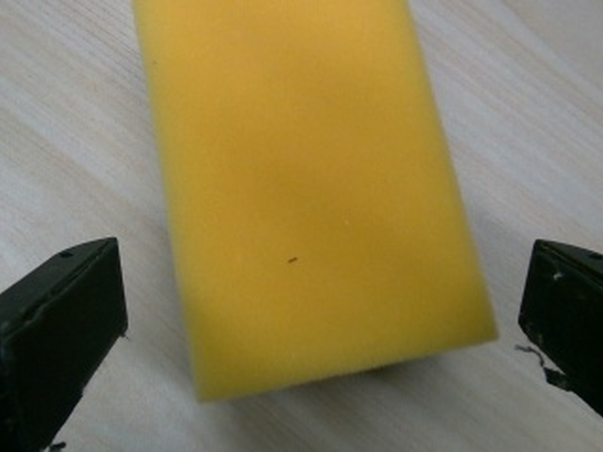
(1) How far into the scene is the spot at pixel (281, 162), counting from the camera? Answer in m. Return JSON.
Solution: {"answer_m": 0.096}
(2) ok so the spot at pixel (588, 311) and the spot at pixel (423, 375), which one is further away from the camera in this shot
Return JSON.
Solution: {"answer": "spot at pixel (423, 375)"}
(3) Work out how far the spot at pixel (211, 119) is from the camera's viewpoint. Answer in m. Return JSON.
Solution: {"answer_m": 0.097}
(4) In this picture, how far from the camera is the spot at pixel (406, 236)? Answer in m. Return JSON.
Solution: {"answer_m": 0.095}
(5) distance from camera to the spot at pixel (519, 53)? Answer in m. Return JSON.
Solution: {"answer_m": 0.143}
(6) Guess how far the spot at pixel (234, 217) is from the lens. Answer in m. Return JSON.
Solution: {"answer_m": 0.093}
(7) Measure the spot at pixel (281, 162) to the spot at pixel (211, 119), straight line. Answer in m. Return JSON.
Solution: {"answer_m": 0.020}
